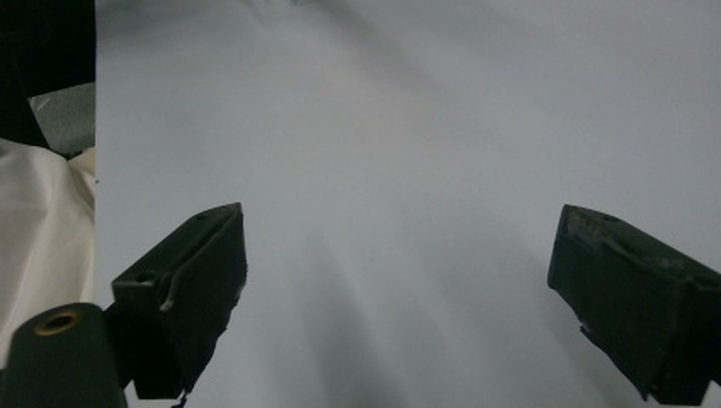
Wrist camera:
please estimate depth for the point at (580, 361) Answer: about 13.2 centimetres
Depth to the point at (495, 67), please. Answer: about 25.5 centimetres
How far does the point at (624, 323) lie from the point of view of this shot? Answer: about 7.0 centimetres
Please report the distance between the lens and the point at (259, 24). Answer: about 33.6 centimetres
